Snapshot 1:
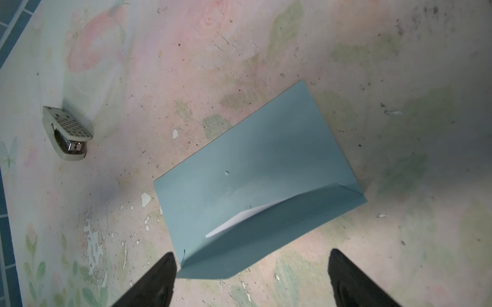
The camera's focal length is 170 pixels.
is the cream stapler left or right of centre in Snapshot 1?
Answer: left
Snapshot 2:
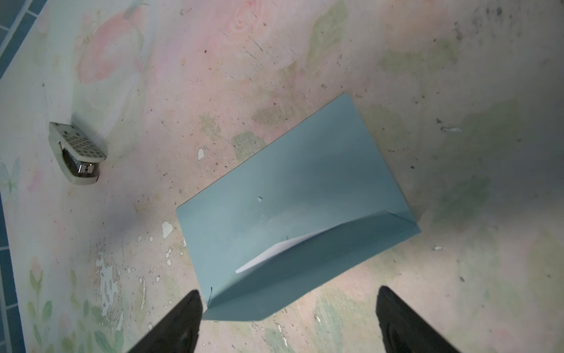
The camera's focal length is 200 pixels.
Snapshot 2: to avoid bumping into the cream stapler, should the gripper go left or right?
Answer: right
